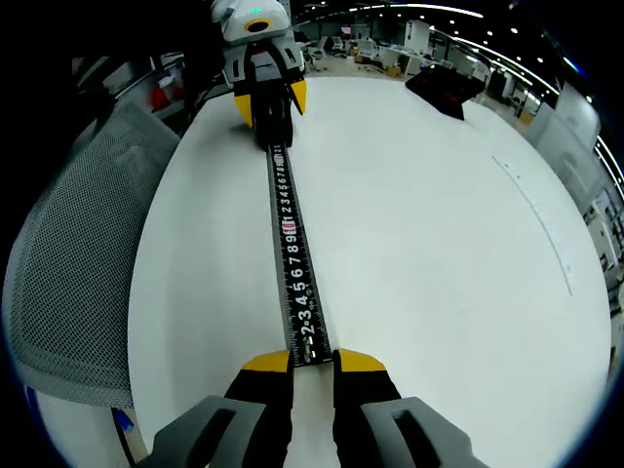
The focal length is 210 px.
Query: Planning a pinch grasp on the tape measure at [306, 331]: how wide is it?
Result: ~0.025 m
